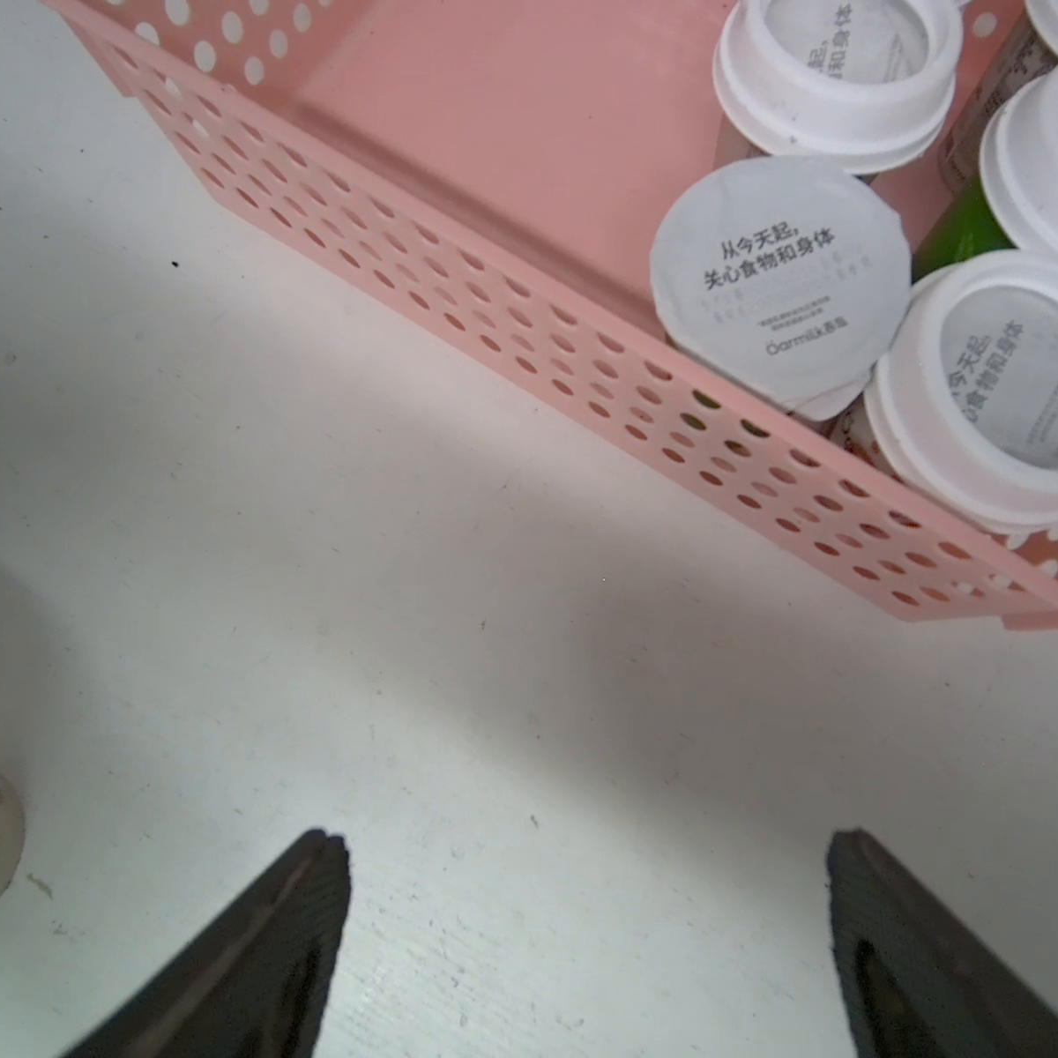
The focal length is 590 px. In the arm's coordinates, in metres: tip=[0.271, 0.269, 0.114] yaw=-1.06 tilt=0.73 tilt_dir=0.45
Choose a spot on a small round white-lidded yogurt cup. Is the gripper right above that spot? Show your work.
Small round white-lidded yogurt cup: pixel (778, 251)
Where the gripper would land: (557, 777)
Error right in the picture ~ 0.059 m
Error up in the picture ~ 0.141 m
Picture right, in the arm's axes = (cos(yaw), sin(yaw)) = (cos(-1.06), sin(-1.06)) = (0.489, -0.872)
Picture up, in the arm's axes = (-sin(yaw), cos(yaw)) = (0.872, 0.489)
Move = error right * picture right + error up * picture up = 0.059 * (0.489, -0.872) + 0.141 * (0.872, 0.489) = (0.152, 0.018) m
Target = tip + move = (0.271, 0.269) + (0.152, 0.018) = (0.423, 0.287) m
Distance to move = sqrt(0.152**2 + 0.018**2) = 0.153 m
Lined up (within 0.02 m)? 0.153 >= 0.02, so no
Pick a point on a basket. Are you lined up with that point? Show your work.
Basket: pixel (466, 148)
Where the gripper would land: (557, 777)
Error right in the picture ~ -0.043 m
Error up in the picture ~ 0.233 m
Picture right, in the arm's axes = (cos(yaw), sin(yaw)) = (cos(-1.06), sin(-1.06)) = (0.489, -0.872)
Picture up, in the arm's axes = (-sin(yaw), cos(yaw)) = (0.872, 0.489)
Move = error right * picture right + error up * picture up = -0.043 * (0.489, -0.872) + 0.233 * (0.872, 0.489) = (0.182, 0.151) m
Target = tip + move = (0.271, 0.269) + (0.182, 0.151) = (0.453, 0.420) m
Distance to move = sqrt(0.182**2 + 0.151**2) = 0.236 m
Lined up (within 0.02 m)? 0.236 >= 0.02, so no
